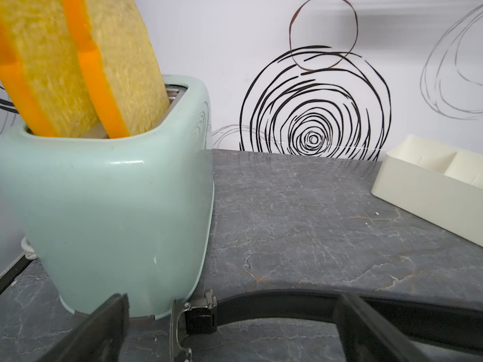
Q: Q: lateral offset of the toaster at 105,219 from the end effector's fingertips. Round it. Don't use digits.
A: left: eight centimetres
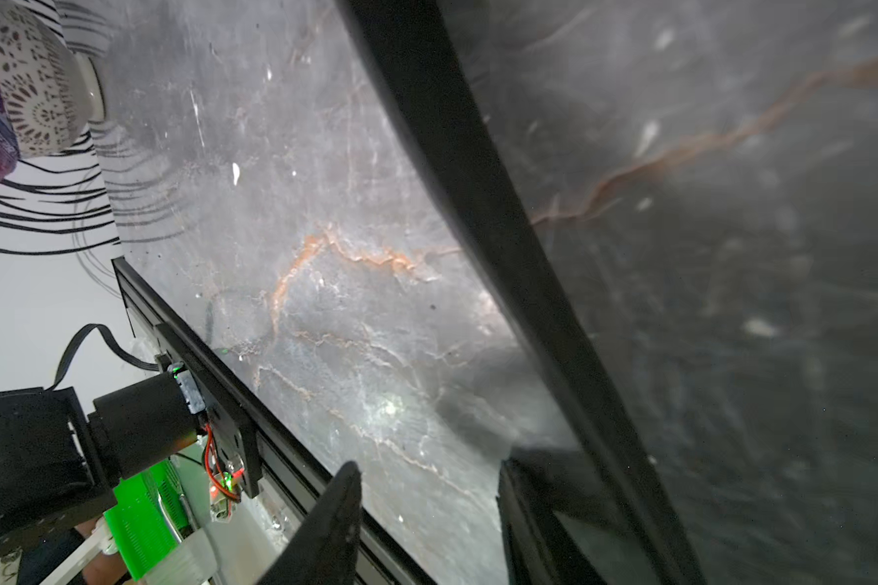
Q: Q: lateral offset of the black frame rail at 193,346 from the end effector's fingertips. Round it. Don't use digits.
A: left: nineteen centimetres
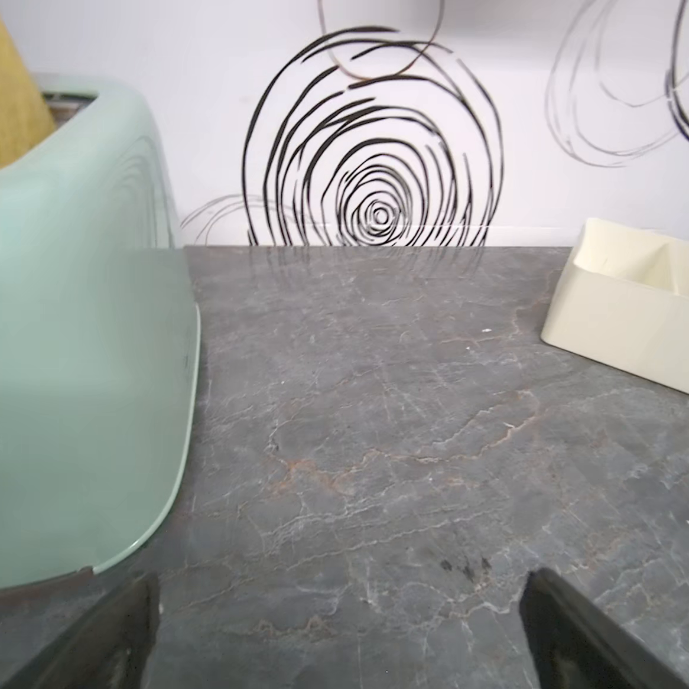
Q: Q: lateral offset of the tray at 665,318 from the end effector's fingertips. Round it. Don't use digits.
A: right: twenty-four centimetres
